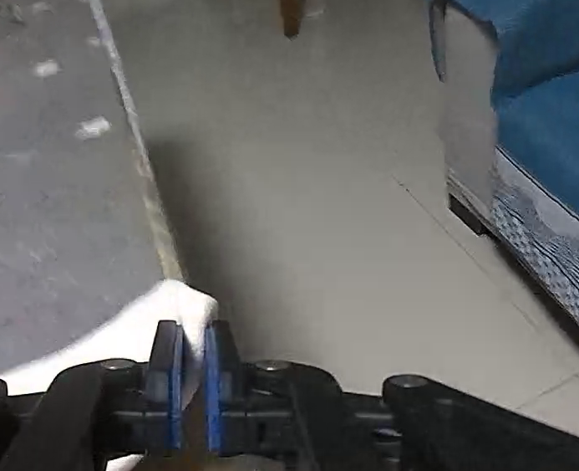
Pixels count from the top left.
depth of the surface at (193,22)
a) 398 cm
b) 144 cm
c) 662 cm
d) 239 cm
d
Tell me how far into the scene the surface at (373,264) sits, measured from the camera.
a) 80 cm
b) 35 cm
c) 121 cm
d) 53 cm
c
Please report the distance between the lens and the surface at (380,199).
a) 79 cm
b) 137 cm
b
